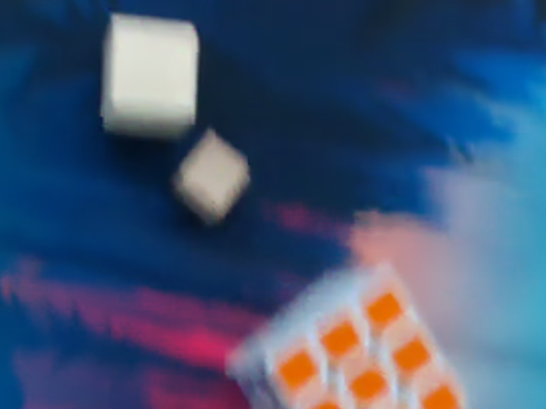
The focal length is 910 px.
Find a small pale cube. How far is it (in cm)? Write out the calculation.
Location: (154, 45)
Edge pixels: (147, 135), (153, 19)
Apparent span = sqrt((153 - 147)**2 + (135 - 19)**2) = 116 px
Real span ~ 4.3 cm
Depth = focal length * real span / apparent span = 910 * 4.3 / 116 = 33.7 cm
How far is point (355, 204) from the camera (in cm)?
37.1
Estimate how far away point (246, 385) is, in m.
0.350
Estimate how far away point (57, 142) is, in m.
0.350
